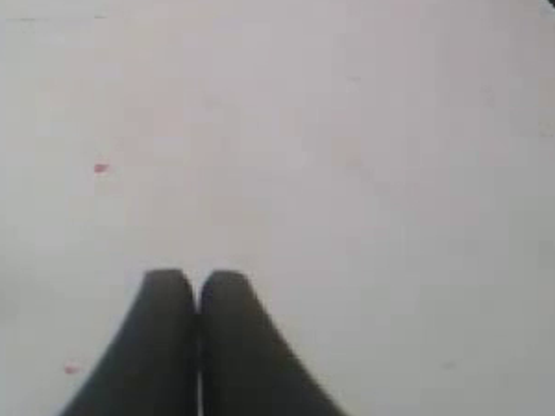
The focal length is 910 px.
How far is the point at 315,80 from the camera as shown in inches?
17.87

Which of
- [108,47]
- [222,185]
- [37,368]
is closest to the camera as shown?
[37,368]

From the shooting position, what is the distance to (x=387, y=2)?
1.681 ft

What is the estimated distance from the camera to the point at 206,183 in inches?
15.52

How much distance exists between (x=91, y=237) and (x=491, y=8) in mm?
271

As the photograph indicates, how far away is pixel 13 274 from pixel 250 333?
27.5 cm

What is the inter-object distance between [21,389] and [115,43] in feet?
0.70

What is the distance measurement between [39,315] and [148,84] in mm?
148

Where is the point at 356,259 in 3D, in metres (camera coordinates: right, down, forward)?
(0.030, 0.020, 0.368)

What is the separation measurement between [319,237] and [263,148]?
2.32 inches

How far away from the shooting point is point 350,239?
1.231ft

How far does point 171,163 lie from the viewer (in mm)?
402

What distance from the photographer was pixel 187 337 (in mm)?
98

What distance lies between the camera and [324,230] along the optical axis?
37.9 cm

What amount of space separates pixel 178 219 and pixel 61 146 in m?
0.07

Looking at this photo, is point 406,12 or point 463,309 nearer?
point 463,309

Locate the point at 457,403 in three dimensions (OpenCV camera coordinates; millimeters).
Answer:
(59, 64, 324)

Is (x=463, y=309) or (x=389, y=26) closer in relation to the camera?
(x=463, y=309)

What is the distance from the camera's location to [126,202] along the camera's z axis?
38.3cm

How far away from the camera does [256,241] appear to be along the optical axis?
371 millimetres

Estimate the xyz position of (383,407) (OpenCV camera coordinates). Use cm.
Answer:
(3.4, 6.5, 32.0)

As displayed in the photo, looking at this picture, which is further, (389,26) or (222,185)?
(389,26)

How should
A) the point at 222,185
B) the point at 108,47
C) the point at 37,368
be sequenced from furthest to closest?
1. the point at 108,47
2. the point at 222,185
3. the point at 37,368
